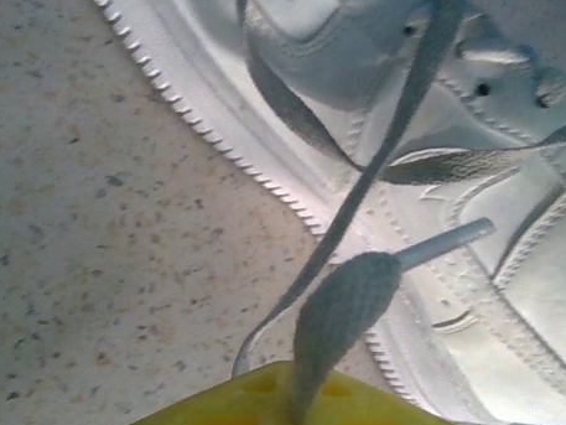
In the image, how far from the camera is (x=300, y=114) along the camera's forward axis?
0.132 metres

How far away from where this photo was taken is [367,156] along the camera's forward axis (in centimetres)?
13.7

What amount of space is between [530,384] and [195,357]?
112mm

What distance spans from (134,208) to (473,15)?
111 mm

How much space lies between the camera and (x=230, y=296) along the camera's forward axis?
6.59 inches

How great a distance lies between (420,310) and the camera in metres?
0.172

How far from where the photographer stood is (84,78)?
0.145 metres

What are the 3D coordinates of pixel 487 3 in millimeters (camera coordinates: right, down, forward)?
(143, -146, 333)

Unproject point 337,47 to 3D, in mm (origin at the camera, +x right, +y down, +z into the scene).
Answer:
(14, -41, 121)

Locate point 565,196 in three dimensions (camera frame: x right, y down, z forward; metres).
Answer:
(0.074, -0.004, 0.124)

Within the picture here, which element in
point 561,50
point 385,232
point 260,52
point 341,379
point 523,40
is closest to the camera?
point 341,379

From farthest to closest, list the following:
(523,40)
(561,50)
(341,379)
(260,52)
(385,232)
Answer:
(561,50) → (523,40) → (385,232) → (260,52) → (341,379)

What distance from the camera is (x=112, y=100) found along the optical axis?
0.150 m

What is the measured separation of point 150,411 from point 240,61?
105 millimetres

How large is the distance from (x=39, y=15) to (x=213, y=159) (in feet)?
0.221

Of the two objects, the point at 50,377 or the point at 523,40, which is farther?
the point at 523,40

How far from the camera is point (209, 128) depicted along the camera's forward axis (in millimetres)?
160

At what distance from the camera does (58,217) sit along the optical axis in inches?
5.32

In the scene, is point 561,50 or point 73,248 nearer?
point 73,248

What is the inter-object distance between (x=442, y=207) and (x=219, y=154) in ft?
0.260

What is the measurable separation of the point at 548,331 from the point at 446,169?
0.060 meters

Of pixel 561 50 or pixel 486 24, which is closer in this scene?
pixel 486 24

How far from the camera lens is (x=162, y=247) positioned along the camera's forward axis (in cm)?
15.4
